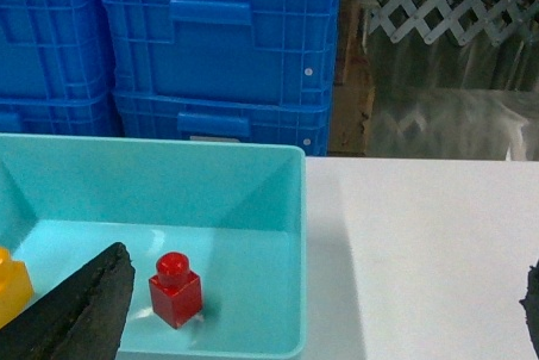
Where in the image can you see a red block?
(175,290)

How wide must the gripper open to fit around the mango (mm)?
not in the image

